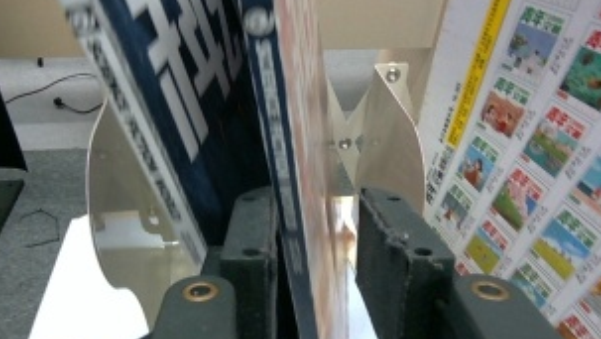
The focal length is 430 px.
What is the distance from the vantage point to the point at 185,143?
0.337 ft

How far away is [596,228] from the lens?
191mm

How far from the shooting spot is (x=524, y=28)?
21.4 centimetres

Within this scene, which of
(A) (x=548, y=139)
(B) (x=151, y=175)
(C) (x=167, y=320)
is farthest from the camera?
(A) (x=548, y=139)

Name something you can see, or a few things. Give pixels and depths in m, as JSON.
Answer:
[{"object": "book", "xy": [211, 82], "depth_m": 0.121}]

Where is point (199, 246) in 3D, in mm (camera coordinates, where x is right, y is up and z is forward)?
(-21, -16, 89)

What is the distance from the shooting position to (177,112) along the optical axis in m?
0.101

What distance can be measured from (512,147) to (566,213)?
0.143ft

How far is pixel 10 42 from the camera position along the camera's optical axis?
135.0 cm

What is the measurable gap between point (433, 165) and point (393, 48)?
4.520 feet

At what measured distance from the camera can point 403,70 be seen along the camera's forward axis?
0.289m

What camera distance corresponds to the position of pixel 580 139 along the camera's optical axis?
197 millimetres

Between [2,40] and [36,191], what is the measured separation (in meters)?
0.488

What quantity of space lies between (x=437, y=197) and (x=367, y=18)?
4.301ft

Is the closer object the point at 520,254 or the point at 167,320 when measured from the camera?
the point at 167,320

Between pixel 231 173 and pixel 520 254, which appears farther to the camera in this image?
pixel 520 254

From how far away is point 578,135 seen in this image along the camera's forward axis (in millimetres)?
198

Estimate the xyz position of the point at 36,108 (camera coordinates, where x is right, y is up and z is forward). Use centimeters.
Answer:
(-110.4, 25.7, 176.1)
